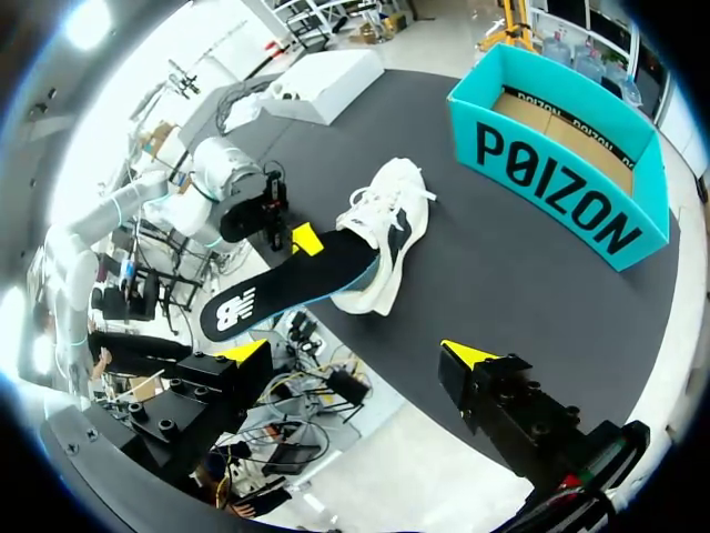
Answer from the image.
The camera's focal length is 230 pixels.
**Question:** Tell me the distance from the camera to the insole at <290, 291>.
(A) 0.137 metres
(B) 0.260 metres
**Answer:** B

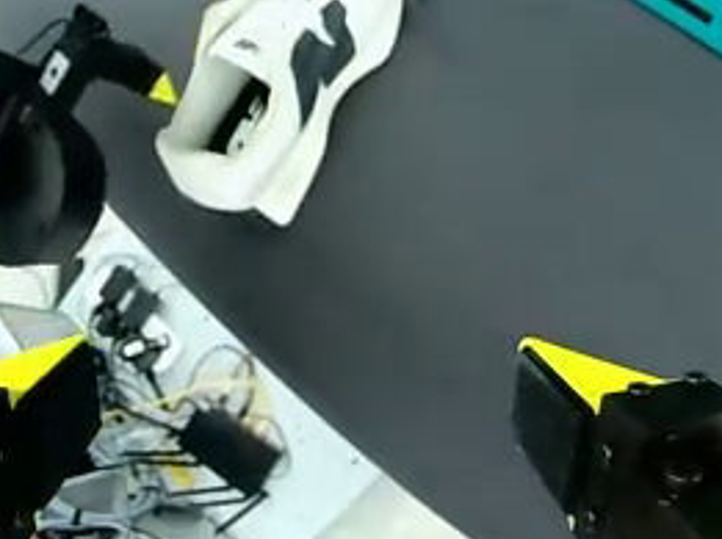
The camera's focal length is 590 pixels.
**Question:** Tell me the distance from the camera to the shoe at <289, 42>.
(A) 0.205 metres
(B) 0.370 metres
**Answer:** B

